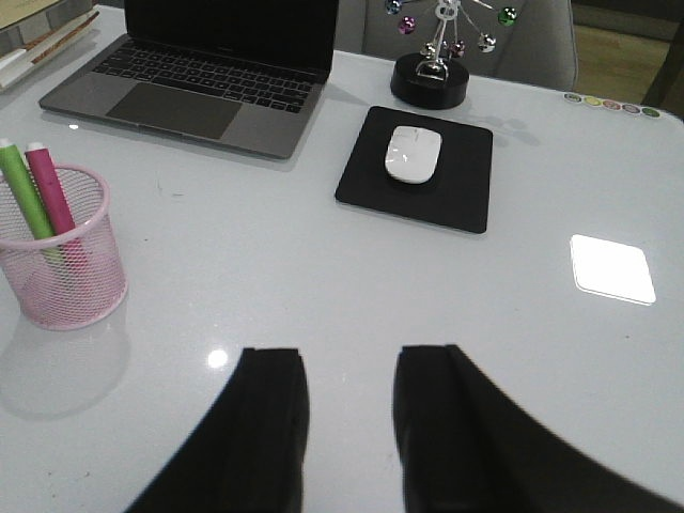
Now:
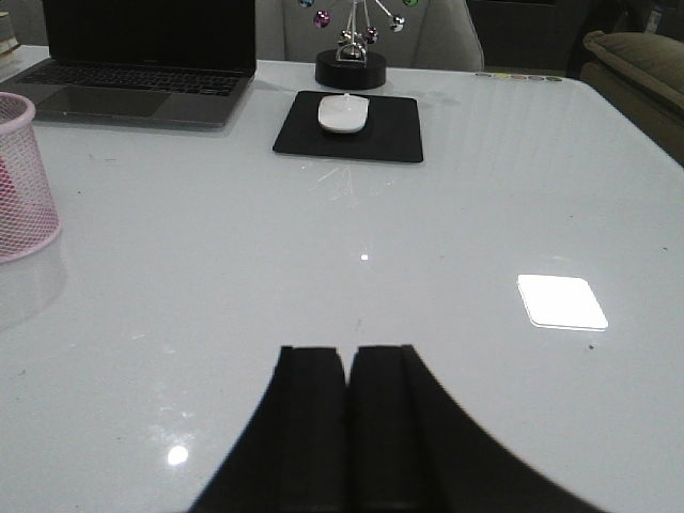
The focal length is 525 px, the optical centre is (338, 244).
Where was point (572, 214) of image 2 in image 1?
[629, 331]
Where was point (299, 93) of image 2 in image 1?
[371, 110]
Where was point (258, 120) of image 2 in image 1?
[324, 148]
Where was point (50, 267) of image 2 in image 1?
[116, 340]
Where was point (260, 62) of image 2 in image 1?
[336, 55]
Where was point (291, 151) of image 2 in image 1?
[353, 201]
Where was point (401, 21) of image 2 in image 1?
[492, 42]
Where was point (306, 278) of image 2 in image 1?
[347, 387]
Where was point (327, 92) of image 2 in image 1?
[401, 111]
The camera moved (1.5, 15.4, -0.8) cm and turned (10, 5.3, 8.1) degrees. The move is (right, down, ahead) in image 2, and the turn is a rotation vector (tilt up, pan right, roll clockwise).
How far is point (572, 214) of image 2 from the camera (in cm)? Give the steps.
Same point in image 1: (629, 331)
Lens distortion: small
With the camera's turn undone = (629, 331) rotated by (-10, -5.3, -8.1) degrees = (593, 383)
Shift in y = 383 − 214 = 169 px
Pixels from centre = 383 − 244 = 139 px
Depth = (focal length × move down − pixels from centre × move ahead) / shift = (525 × 15.4 − 139 × (-0.8)) / 169 = (8085 − (-111.2)) / 169 = 8196.2 / 169 = 48.5 cm
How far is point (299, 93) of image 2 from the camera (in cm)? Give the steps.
Same point in image 1: (371, 110)
Lens distortion: small
With the camera's turn undone = (371, 110) rotated by (-10, -5.3, -8.1) degrees = (310, 204)
Shift in y = 204 − 93 = 111 px
Pixels from centre = 204 − 244 = -40 px
Depth = (focal length × move down − pixels from centre × move ahead) / shift = (525 × 15.4 − (-40) × (-0.8)) / 111 = (8085 − 32) / 111 = 8053 / 111 = 72.5 cm
